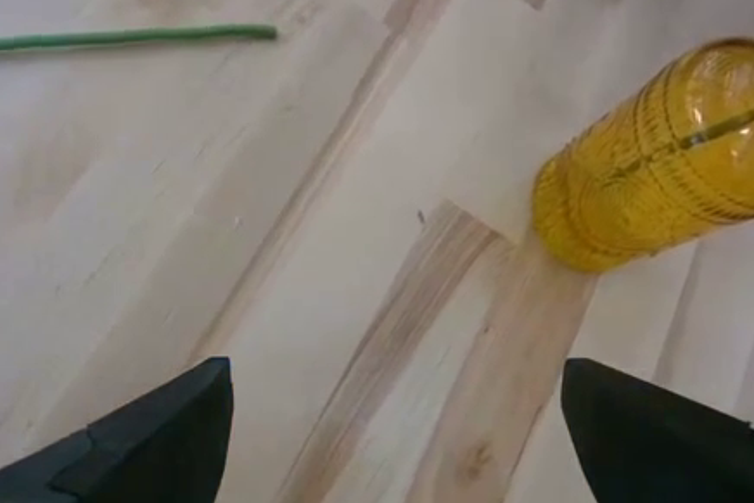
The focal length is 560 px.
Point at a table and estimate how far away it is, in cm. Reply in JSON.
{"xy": [52, 263], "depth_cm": 21.3}
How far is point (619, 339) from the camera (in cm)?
26.1
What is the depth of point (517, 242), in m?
0.261
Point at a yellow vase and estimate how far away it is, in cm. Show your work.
Position in the image: (692, 149)
Opposite edges: (686, 54), (745, 221)
Size in pixels = √((745 - 686)² + (221 - 54)²) = 177 px
True size ≈ 6.0 cm
Depth = focal length × true size / size in pixels = 560 × 6.0 / 177 = 19.0 cm
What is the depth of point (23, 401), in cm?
20.0
